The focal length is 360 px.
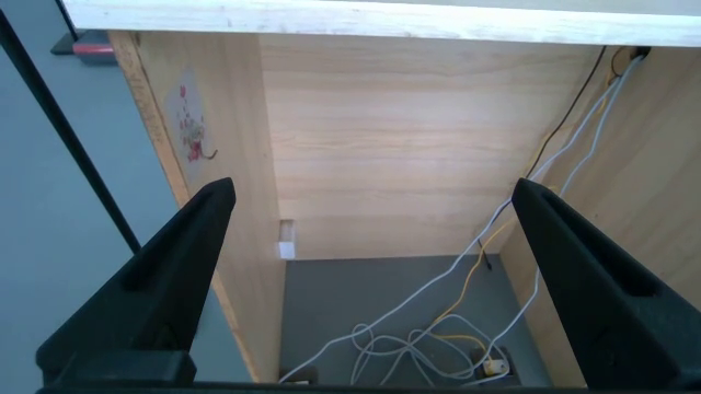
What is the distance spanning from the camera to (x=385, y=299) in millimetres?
1148

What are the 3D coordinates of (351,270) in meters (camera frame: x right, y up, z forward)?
(-0.009, -0.211, 1.201)

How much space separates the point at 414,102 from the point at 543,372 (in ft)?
2.769

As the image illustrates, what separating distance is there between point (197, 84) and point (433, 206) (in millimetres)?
841

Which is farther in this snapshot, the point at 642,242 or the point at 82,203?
the point at 82,203

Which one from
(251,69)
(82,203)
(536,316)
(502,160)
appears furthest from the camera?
(82,203)

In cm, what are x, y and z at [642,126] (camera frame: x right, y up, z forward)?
(57.9, 16.1, 74.9)

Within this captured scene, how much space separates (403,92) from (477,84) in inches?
6.37

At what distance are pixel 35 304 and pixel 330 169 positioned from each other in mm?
968

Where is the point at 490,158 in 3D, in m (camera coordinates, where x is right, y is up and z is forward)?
(0.354, 0.124, 0.965)

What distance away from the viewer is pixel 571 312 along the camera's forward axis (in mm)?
99

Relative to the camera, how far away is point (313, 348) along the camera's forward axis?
3.411 feet

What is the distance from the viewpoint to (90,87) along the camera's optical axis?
154.2 cm

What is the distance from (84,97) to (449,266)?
62.27 inches

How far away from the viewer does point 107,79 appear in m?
1.577

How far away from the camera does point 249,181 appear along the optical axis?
1.870 ft

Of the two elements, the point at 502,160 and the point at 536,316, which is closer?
the point at 502,160

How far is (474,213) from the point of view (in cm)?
112.5

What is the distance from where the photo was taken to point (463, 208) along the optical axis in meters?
1.101

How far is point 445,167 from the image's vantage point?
38.37 inches

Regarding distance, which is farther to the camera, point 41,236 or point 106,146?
point 106,146

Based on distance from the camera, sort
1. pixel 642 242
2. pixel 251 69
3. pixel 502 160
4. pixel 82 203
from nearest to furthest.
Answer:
pixel 251 69
pixel 642 242
pixel 502 160
pixel 82 203

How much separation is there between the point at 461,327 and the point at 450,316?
0.043 metres
